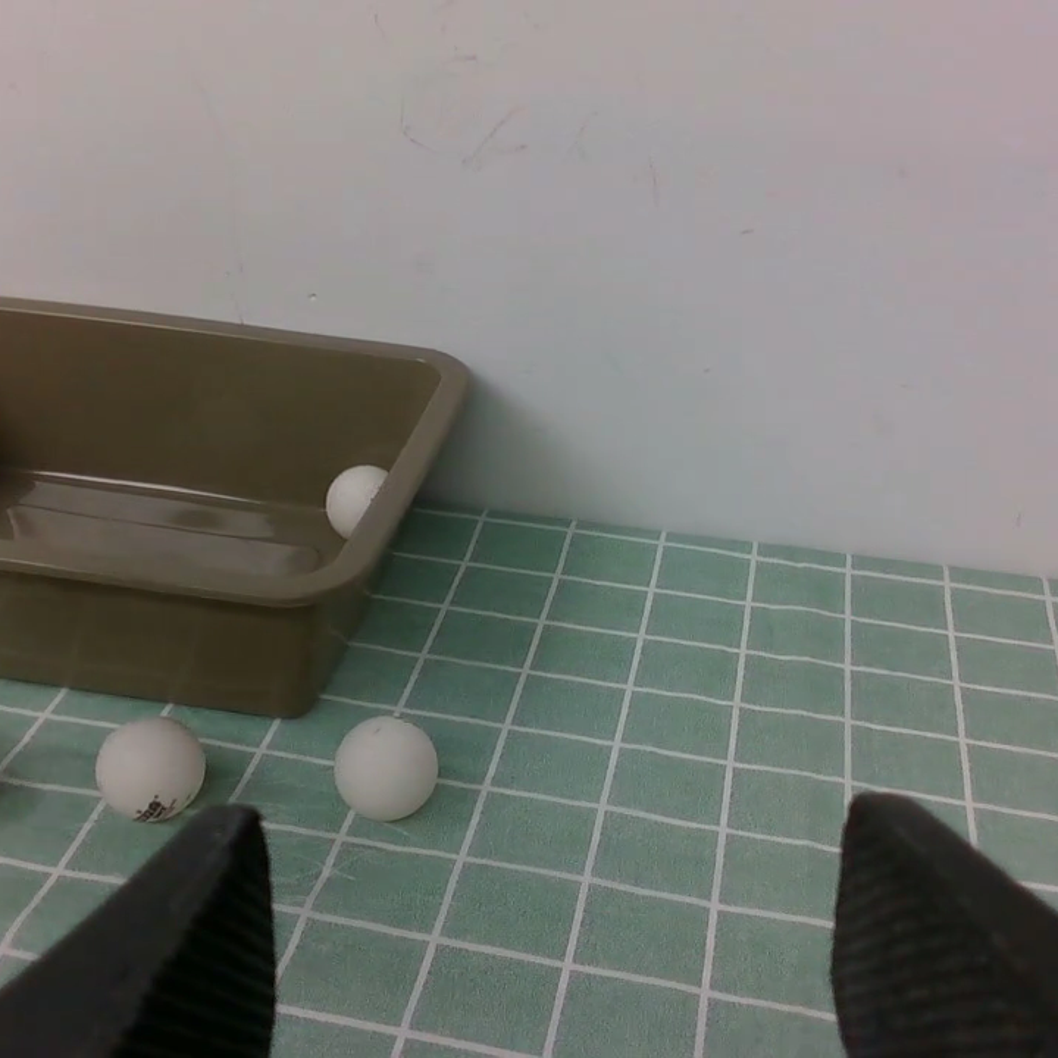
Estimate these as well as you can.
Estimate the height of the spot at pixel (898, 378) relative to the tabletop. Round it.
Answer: 10 centimeters
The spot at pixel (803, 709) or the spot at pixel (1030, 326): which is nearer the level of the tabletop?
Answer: the spot at pixel (803, 709)
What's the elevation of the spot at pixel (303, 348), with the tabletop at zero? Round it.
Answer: 9 centimeters
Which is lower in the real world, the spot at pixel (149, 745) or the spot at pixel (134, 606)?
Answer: the spot at pixel (149, 745)
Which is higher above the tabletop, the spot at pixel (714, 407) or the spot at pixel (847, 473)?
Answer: the spot at pixel (714, 407)
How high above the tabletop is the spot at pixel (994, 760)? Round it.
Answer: 0 centimeters
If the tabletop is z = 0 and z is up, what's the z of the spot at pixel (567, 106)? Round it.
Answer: 22 centimeters
